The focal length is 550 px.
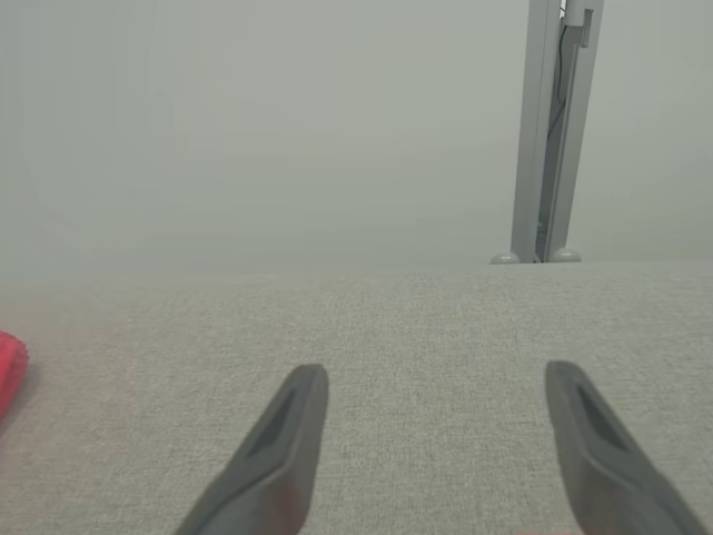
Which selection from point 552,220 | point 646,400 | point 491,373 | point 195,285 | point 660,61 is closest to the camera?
point 646,400

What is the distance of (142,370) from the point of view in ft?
0.94

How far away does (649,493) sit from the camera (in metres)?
0.07

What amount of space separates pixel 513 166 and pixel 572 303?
1.099 ft

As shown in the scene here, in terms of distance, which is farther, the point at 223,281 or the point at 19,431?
the point at 223,281

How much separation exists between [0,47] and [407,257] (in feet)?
1.54

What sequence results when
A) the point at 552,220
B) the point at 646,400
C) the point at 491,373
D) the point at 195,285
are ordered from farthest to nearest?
the point at 552,220, the point at 195,285, the point at 491,373, the point at 646,400

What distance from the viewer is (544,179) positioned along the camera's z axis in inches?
24.74

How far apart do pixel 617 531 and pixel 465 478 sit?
0.14 m

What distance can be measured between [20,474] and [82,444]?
0.02 metres

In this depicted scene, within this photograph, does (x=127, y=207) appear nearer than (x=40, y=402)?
No

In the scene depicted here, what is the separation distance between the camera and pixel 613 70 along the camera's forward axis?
56.7cm

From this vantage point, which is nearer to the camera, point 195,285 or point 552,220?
point 195,285

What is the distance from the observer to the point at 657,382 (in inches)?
9.08

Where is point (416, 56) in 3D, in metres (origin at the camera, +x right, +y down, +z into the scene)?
(0.062, -0.211, 0.578)

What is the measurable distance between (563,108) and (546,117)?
0.02 m

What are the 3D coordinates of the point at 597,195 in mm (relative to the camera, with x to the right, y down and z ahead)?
(284, -87, 627)

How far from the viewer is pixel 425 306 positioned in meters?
0.32

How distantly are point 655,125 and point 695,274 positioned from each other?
0.994 ft

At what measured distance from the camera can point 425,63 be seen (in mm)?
580

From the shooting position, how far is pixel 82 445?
239mm

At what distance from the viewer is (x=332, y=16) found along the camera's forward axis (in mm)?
573

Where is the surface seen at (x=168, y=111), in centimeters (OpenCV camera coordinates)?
(-19.4, -16.1, 63.6)
